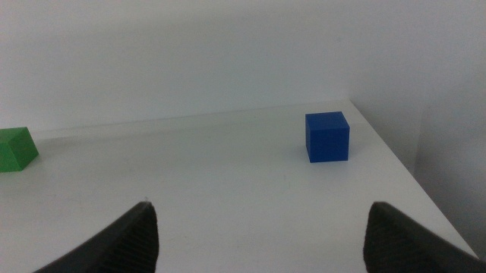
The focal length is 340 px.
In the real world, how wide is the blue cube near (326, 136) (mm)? approximately 55 millimeters
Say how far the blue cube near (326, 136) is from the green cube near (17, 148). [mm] approximately 459 millimeters
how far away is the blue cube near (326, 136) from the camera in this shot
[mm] approximately 443 millimeters
